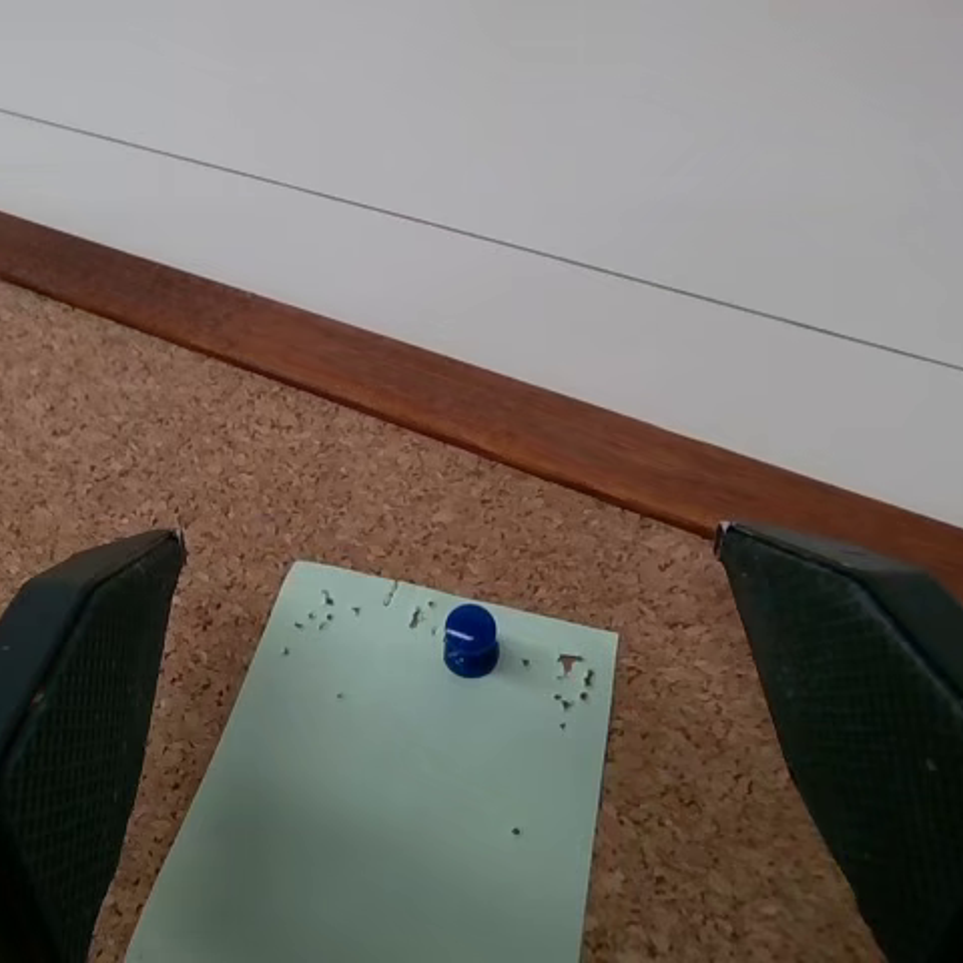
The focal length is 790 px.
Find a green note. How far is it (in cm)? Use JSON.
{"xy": [404, 793], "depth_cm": 10.4}
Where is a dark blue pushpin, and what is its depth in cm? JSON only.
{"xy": [468, 636], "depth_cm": 11.0}
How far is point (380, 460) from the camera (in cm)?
13.9
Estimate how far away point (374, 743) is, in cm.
10.8
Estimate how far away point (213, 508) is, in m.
0.133
